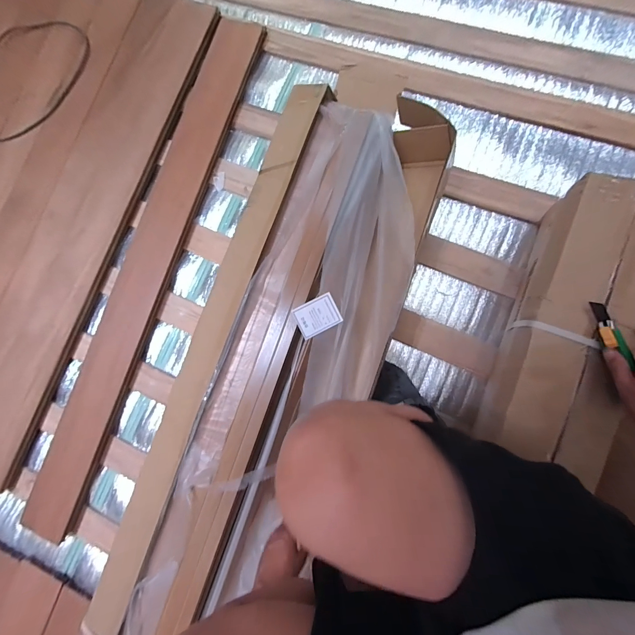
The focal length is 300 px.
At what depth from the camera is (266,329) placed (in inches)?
22.90

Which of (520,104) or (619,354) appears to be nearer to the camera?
(619,354)

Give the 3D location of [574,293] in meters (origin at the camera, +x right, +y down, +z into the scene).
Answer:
(0.445, -0.041, 0.514)

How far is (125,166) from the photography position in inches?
31.57

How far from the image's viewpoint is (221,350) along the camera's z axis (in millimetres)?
565

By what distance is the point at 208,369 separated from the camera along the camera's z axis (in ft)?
1.835

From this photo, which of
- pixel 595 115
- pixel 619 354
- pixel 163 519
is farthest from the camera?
pixel 595 115

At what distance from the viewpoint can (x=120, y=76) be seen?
2.537ft

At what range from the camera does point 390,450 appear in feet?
0.799

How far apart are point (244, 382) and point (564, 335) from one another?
0.578m

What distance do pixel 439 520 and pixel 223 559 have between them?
0.554 metres

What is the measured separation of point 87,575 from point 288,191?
42.04 inches

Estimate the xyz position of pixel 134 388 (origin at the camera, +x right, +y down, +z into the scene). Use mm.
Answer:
(-489, 190, 792)

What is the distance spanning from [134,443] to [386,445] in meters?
0.804

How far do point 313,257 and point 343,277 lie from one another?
73 mm

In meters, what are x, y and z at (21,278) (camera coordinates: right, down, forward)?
(-0.837, -0.109, 0.837)

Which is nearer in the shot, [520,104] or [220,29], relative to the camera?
[520,104]

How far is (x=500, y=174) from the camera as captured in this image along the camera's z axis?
71.7 cm

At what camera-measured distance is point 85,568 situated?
75.7 cm

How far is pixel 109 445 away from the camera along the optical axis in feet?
2.563

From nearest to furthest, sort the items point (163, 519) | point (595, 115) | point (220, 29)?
point (163, 519) < point (595, 115) < point (220, 29)

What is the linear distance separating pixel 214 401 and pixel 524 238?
0.784 metres

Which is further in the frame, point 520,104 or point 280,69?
point 280,69
